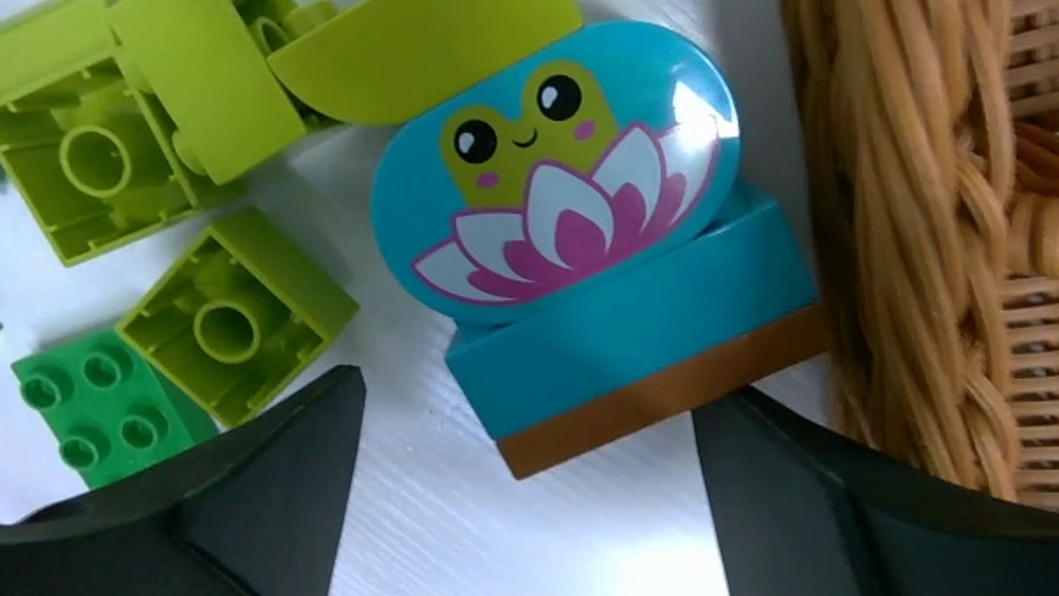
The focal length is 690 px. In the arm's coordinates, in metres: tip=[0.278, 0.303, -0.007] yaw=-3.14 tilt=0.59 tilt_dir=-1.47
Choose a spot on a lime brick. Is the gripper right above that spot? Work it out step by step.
Lime brick: at (63, 107)
Where the gripper would land: (525, 383)
Offset right in the picture ≈ -0.085 m
Offset up in the picture ≈ 0.058 m
Picture right, in the arm's axes = (cos(yaw), sin(yaw)) = (cos(-3.14), sin(-3.14)) = (-1.000, -0.002)
Picture up, in the arm's axes = (-sin(yaw), cos(yaw)) = (0.002, -1.000)
Move = offset right × picture right + offset up × picture up = -0.085 × (-1.000, -0.002) + 0.058 × (0.002, -1.000) = (0.085, -0.058) m
Goal = tip + move = (0.278, 0.303) + (0.085, -0.058) = (0.363, 0.245) m
Distance to move = √(0.085² + (-0.058)²) = 0.103 m
Lined up (within 0.02 m)? 0.103 ≥ 0.02, so no
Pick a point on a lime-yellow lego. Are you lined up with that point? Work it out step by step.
Lime-yellow lego: at (446, 21)
Where the gripper would land: (525, 383)
Offset right in the picture ≈ -0.010 m
Offset up in the picture ≈ 0.071 m
Picture right, in the arm's axes = (cos(yaw), sin(yaw)) = (cos(-3.14), sin(-3.14)) = (-1.000, -0.002)
Picture up, in the arm's axes = (-sin(yaw), cos(yaw)) = (0.002, -1.000)
Move = offset right × picture right + offset up × picture up = -0.010 × (-1.000, -0.002) + 0.071 × (0.002, -1.000) = (0.010, -0.071) m
Goal = tip + move = (0.278, 0.303) + (0.010, -0.071) = (0.288, 0.232) m
Distance to move = √(0.010² + (-0.071)²) = 0.072 m
Lined up (within 0.02 m)? 0.072 ≥ 0.02, so no
